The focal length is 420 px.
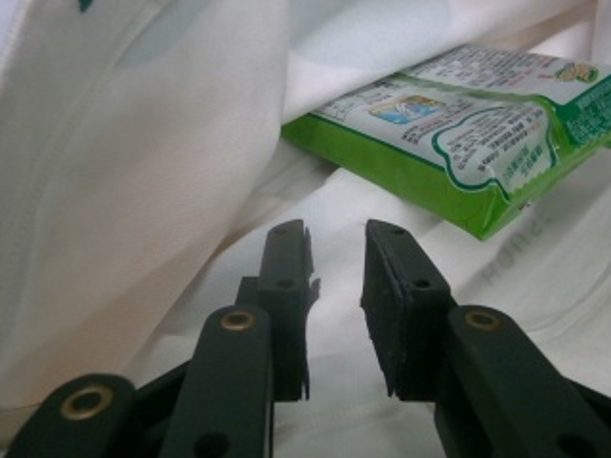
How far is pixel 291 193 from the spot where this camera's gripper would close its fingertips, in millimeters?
81

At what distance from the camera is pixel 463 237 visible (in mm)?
177

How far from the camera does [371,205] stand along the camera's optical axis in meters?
0.163

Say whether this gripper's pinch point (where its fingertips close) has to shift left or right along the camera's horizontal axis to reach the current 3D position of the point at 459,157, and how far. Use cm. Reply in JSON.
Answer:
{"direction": "right", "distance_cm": 4.5}

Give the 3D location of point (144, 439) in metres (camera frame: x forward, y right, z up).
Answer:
(0.060, -0.024, -0.031)

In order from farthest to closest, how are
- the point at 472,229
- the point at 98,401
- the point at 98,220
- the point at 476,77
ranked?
the point at 476,77 → the point at 472,229 → the point at 98,220 → the point at 98,401

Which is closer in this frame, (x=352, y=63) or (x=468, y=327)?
(x=468, y=327)

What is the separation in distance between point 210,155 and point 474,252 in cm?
11.6

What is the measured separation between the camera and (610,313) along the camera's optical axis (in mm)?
130

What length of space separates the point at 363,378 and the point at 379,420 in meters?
0.016

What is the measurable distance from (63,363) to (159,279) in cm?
3.5

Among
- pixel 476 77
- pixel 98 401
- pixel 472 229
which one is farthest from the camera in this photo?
pixel 476 77

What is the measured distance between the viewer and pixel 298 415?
15.8 cm

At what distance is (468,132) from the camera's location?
14.8cm

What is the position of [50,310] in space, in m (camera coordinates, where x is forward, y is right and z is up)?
(0.108, -0.068, -0.022)

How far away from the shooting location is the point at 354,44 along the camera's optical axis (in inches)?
7.53

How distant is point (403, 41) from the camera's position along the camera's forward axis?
19.8 cm

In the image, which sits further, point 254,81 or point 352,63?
point 352,63

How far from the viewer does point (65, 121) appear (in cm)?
9.3

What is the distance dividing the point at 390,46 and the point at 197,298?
5.68 inches

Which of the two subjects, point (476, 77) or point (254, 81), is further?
point (476, 77)

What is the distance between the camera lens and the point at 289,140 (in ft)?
0.662

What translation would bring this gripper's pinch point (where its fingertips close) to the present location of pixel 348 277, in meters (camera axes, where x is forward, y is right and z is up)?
(0.045, 0.010, -0.011)

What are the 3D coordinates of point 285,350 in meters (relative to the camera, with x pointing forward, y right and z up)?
(0.079, -0.004, -0.023)

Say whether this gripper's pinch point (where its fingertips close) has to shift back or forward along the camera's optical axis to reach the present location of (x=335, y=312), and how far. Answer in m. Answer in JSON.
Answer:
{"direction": "forward", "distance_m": 0.044}

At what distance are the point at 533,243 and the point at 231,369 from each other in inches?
6.74

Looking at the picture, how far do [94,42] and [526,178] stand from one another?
13.8 centimetres
